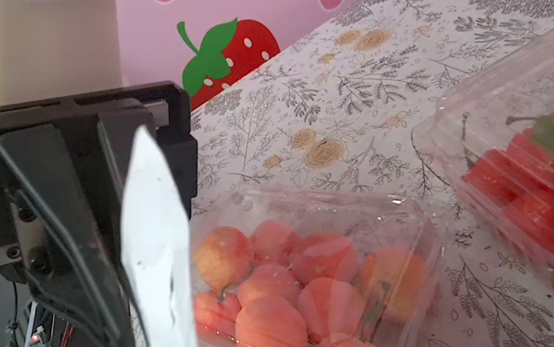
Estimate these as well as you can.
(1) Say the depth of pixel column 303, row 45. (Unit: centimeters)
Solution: 65.4 cm
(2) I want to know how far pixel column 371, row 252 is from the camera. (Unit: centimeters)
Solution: 30.8 cm
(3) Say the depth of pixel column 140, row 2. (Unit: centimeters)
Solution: 62.7 cm
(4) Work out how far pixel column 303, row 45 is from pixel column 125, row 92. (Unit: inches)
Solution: 20.1 in
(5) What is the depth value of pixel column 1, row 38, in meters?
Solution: 0.147 m
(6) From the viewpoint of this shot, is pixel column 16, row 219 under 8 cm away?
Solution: no
